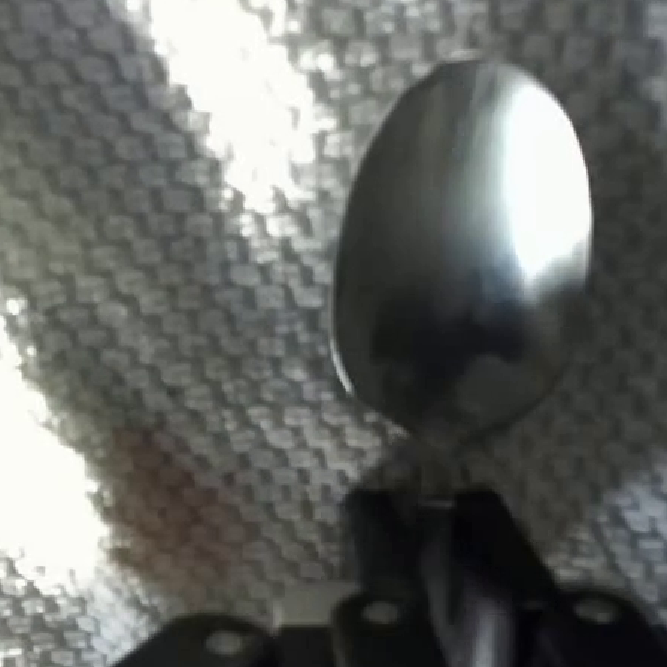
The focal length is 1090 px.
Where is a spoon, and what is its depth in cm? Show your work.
Position in the image: (460, 267)
Opposite edges: (424, 449), (501, 63)
Size in the image = sqrt((501 - 424)^2 + (449 - 63)^2) = 394 px
True size: about 5.5 cm
Depth = focal length * true size / size in the image = 1090 * 5.5 / 394 = 15.2 cm
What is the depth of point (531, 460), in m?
0.163
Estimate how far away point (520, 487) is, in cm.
16.5
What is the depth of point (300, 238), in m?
0.149
